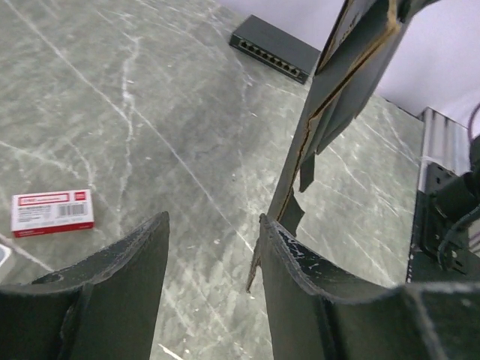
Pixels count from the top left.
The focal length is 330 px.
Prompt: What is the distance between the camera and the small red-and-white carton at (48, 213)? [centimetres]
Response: The camera is 30.2 centimetres from the small red-and-white carton at (48, 213).

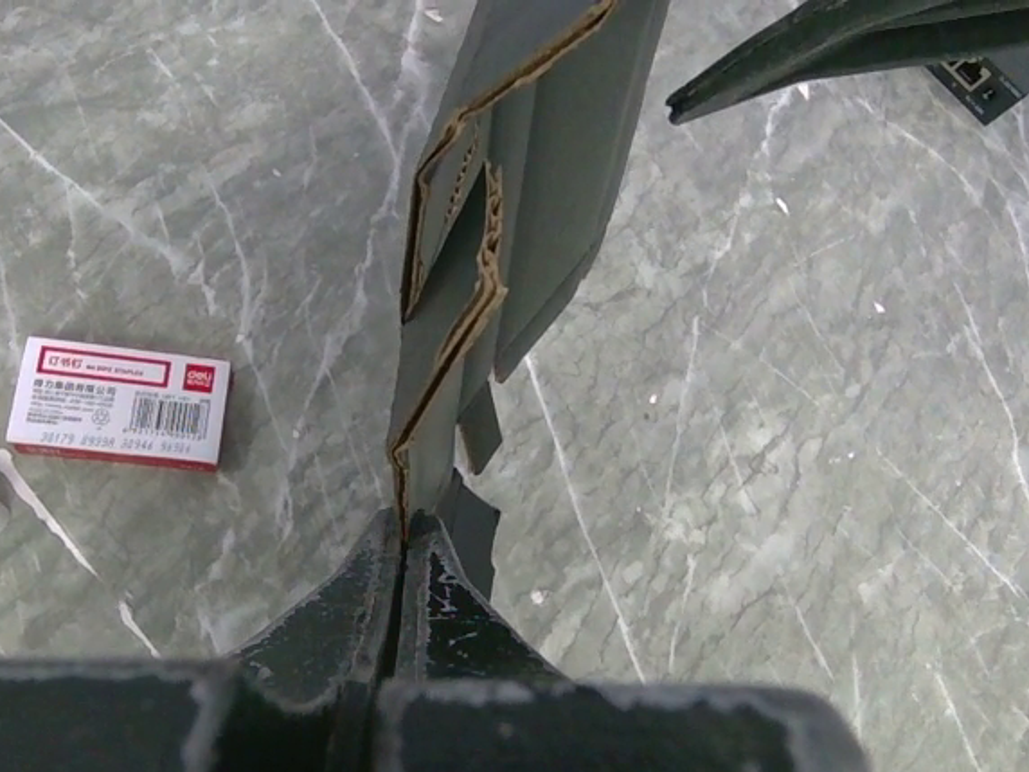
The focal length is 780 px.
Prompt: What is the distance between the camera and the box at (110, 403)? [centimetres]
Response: The camera is 26.4 centimetres from the box at (110, 403).

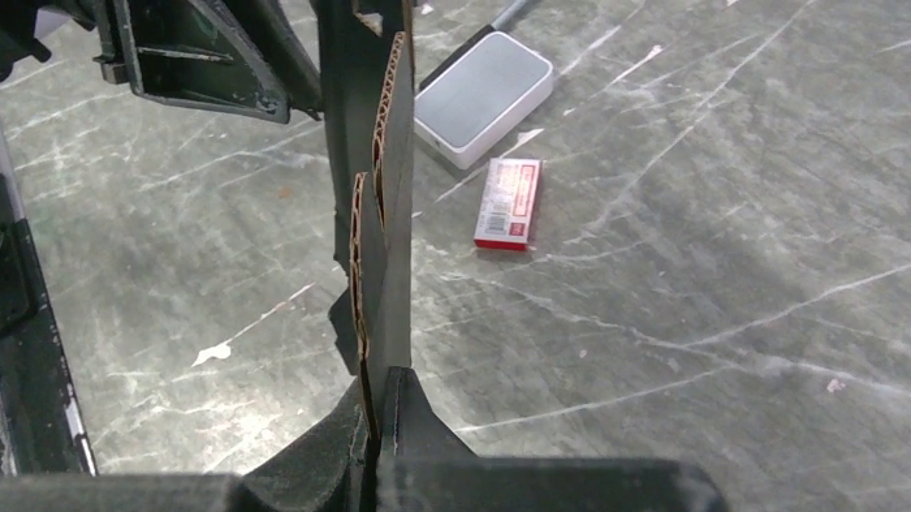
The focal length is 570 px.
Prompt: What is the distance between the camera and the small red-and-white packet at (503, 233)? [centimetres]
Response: The camera is 39.8 centimetres from the small red-and-white packet at (503, 233).

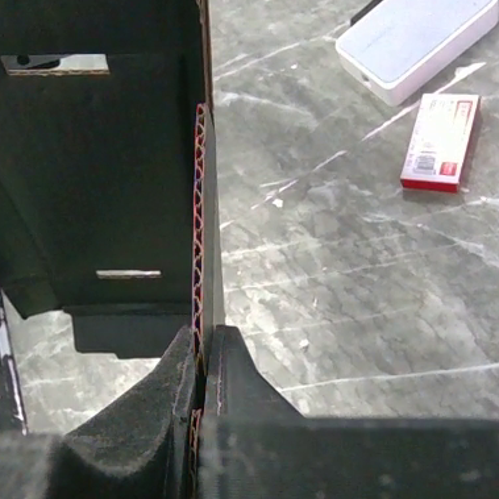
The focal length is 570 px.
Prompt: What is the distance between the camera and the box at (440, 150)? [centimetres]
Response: The camera is 37.7 centimetres from the box at (440, 150).

